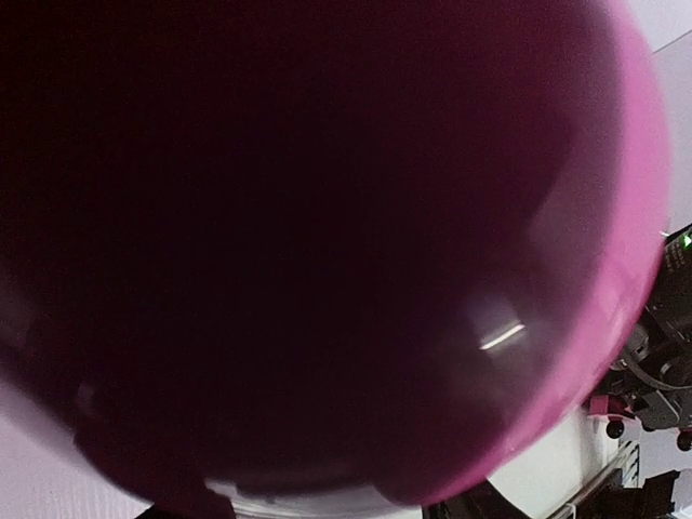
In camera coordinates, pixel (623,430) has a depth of 15.5 inches.
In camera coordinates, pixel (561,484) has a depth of 13.9 inches.
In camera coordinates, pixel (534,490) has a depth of 12.7 inches.
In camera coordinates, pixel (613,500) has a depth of 13.5 inches.
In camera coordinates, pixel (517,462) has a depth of 12.4 inches.
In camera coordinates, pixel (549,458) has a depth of 13.7 inches.
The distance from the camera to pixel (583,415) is 16.3 inches.
